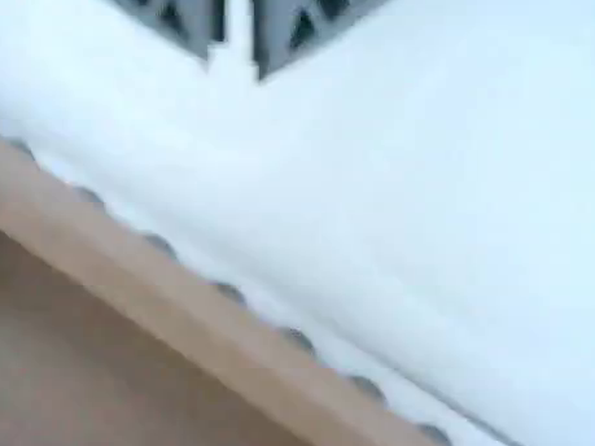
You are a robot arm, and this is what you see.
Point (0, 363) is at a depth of 9 inches.
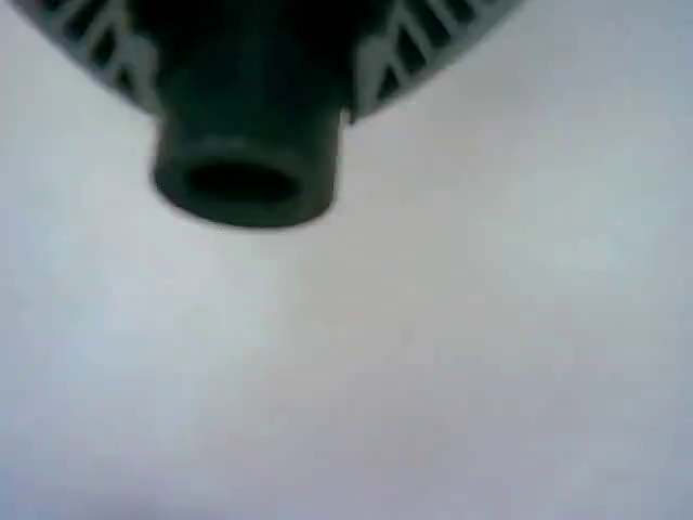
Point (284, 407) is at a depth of 7 inches.
